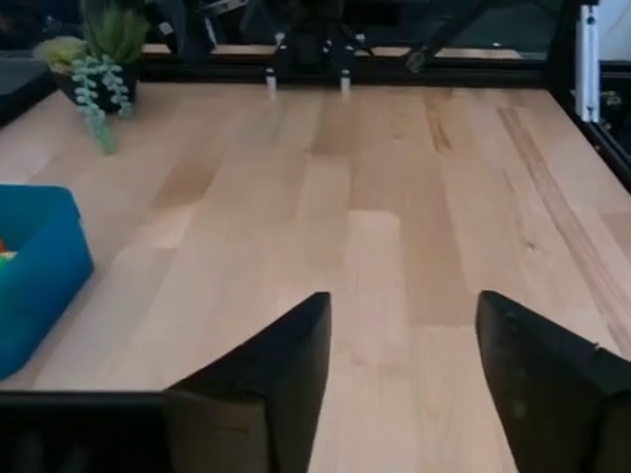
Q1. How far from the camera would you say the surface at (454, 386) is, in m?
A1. about 0.247 meters

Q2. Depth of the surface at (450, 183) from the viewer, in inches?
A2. about 16.4 inches

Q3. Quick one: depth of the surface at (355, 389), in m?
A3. about 0.254 meters

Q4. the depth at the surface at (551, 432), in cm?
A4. about 6.5 centimeters

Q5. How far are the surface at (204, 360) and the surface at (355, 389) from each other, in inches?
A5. about 3.9 inches

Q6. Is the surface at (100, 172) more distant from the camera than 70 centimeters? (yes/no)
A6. no

